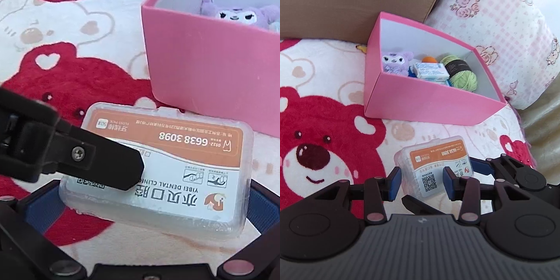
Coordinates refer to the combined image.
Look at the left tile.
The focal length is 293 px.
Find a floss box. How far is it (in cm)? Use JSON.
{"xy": [170, 171], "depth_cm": 12.2}
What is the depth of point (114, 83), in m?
0.320
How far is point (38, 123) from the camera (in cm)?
6.4
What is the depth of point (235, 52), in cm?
20.6
